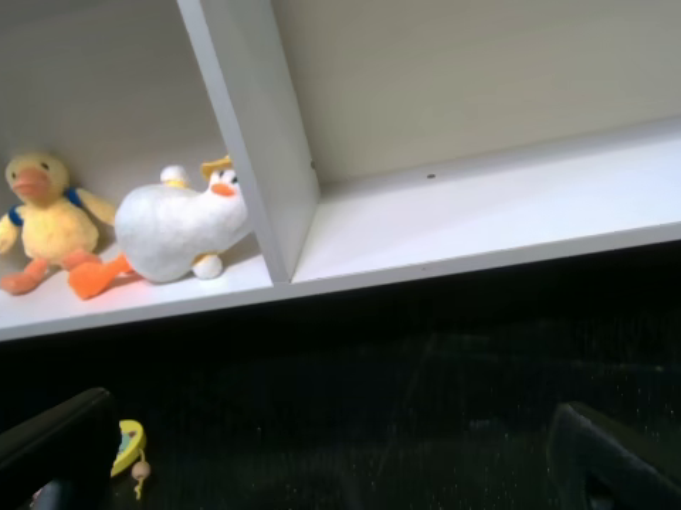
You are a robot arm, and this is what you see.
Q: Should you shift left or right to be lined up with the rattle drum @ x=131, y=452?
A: left
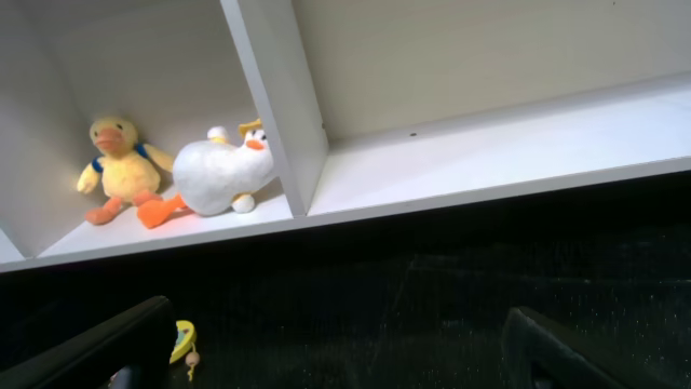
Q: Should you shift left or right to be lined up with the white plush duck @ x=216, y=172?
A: left
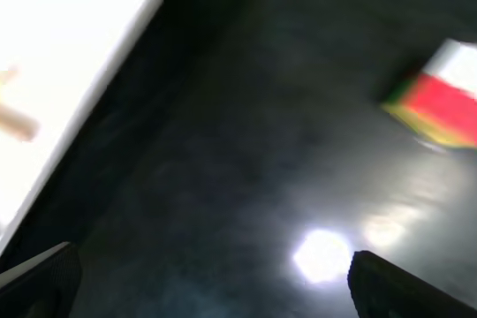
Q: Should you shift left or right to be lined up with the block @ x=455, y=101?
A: right
